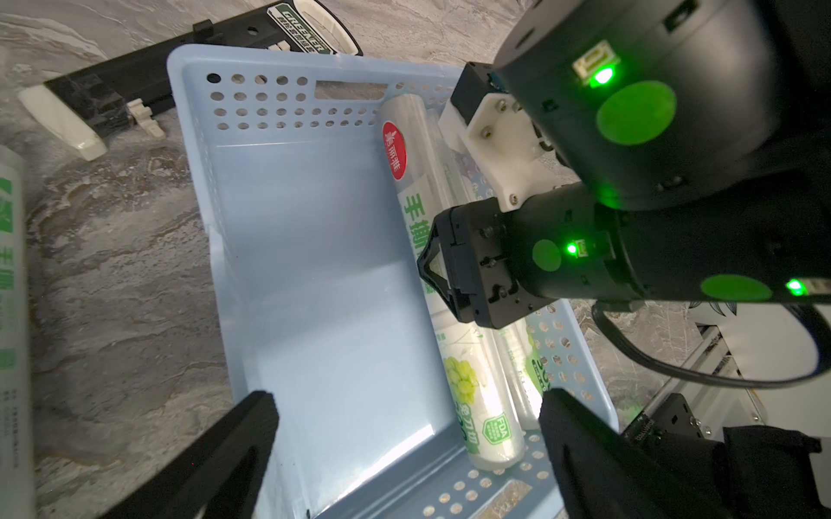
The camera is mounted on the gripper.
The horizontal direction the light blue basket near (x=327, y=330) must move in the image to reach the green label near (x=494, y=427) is right.
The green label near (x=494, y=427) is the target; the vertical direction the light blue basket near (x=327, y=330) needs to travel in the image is down.
